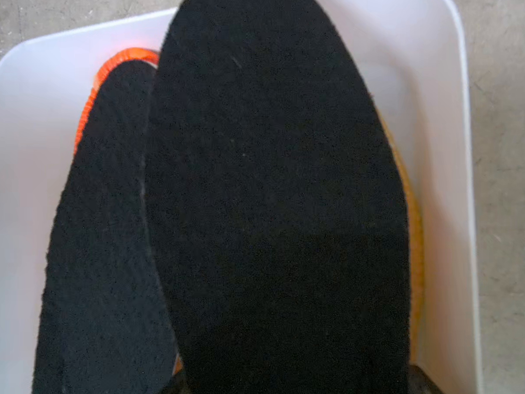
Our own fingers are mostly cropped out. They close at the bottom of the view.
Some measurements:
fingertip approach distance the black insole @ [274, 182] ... 0.016 m
